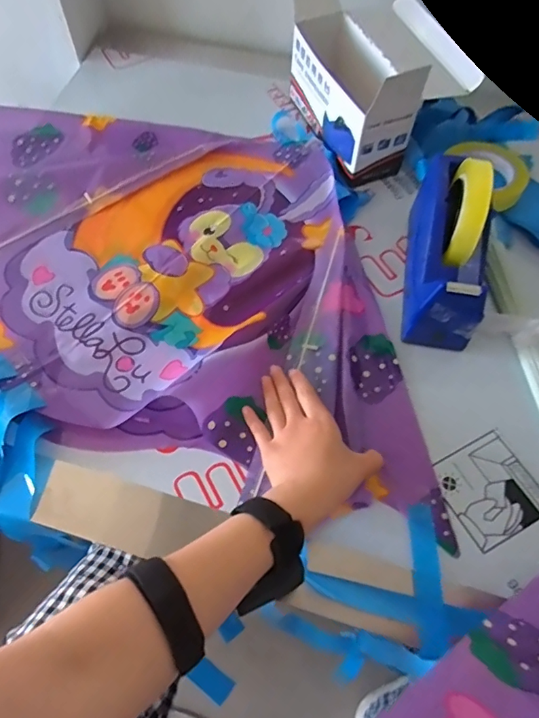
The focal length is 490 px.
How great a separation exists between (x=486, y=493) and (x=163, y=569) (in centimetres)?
32.8

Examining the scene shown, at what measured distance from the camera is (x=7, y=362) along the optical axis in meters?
0.513

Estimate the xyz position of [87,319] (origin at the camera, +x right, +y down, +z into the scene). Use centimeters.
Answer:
(-21.0, -4.5, 56.0)

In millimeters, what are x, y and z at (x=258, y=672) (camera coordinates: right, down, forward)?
(-17, 509, 765)

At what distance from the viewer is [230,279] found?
595 mm

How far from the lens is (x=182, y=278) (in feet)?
1.936

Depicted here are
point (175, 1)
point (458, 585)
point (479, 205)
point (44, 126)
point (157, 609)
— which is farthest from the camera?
point (175, 1)

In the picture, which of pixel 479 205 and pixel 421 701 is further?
pixel 479 205

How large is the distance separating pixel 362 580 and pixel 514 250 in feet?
1.479

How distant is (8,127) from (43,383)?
0.447 meters

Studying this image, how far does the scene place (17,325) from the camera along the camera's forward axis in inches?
21.55

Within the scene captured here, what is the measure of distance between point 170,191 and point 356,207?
0.244m

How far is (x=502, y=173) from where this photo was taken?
66.6 centimetres

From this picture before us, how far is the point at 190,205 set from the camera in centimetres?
64.8

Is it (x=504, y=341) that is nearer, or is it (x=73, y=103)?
(x=504, y=341)

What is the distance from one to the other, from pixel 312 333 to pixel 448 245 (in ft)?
0.554

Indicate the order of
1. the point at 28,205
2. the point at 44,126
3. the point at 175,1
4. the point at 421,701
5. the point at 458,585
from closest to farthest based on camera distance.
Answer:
1. the point at 421,701
2. the point at 458,585
3. the point at 28,205
4. the point at 44,126
5. the point at 175,1

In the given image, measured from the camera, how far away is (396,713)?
254 millimetres

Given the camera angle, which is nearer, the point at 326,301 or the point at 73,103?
the point at 326,301

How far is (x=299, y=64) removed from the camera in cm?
69.8

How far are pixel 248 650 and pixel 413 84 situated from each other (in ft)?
2.753

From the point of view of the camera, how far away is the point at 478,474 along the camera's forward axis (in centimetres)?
49.1

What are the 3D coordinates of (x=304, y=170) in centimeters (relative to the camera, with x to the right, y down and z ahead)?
(4.6, -25.0, 67.6)
